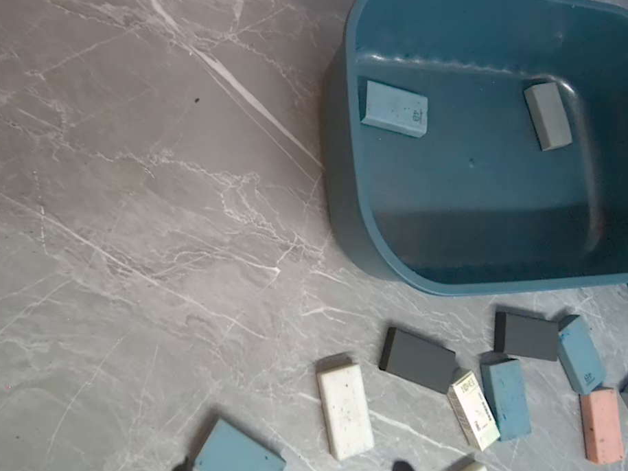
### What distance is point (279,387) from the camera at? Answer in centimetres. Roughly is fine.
Depth: 26cm.

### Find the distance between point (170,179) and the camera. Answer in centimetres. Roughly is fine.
Looks like 25cm.

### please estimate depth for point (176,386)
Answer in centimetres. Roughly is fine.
Somewhere near 24cm.

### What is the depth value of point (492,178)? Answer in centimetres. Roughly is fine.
Depth: 33cm.

